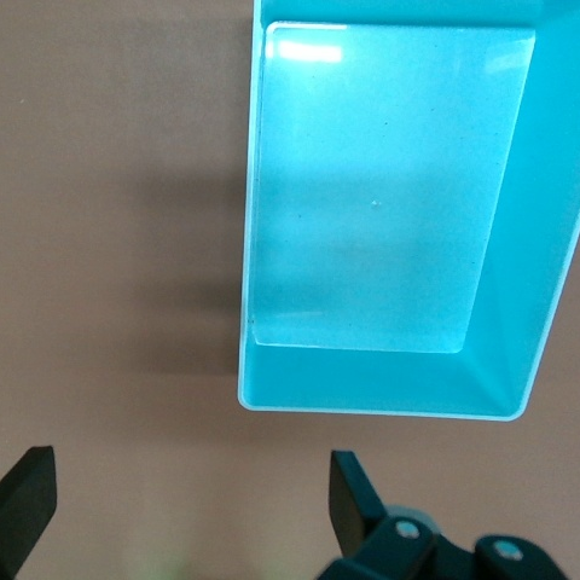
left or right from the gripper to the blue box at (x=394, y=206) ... right
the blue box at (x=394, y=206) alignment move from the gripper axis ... right by 16.7 centimeters, then up by 10.7 centimeters
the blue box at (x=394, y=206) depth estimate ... 42.9 centimeters
